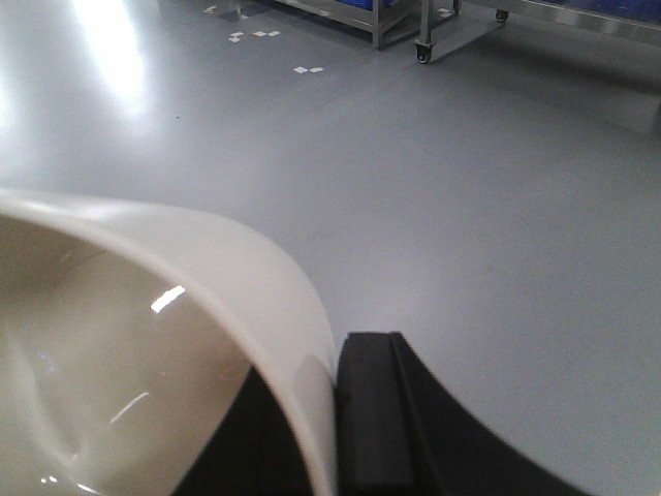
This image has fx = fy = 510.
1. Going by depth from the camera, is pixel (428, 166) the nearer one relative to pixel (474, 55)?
Yes
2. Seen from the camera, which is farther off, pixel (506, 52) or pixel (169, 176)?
Pixel (506, 52)
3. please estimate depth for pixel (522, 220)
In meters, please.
1.57 m
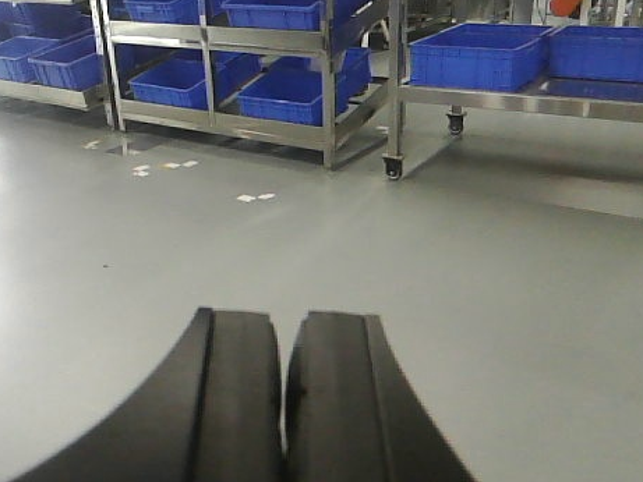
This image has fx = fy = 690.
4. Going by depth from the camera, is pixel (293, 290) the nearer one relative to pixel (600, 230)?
Yes
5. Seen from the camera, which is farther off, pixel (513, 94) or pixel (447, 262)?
Pixel (513, 94)
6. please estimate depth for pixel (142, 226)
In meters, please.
2.34 m
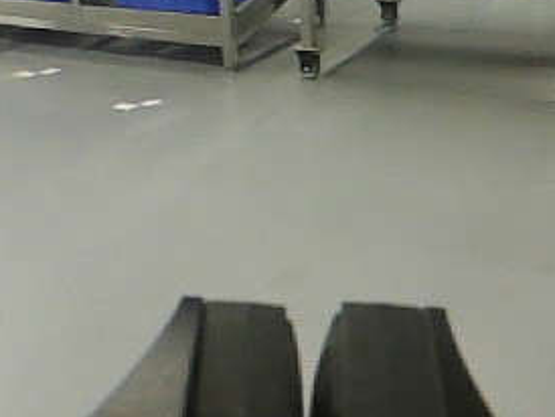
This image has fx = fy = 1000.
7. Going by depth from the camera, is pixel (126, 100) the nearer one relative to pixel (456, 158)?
No
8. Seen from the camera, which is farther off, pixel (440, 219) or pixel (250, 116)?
Pixel (250, 116)
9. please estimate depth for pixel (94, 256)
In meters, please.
2.09 m
